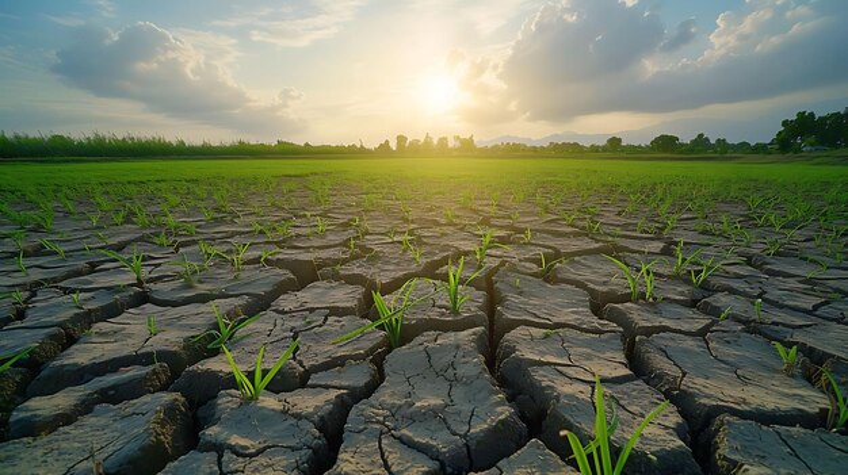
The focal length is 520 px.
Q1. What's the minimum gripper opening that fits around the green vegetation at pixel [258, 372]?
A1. ~9.6 cm.

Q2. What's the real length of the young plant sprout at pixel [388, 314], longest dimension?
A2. ~16.7 cm.

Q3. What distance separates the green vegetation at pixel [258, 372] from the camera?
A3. ~64.7 cm.

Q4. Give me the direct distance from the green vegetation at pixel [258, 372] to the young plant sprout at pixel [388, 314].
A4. ~23.0 cm.

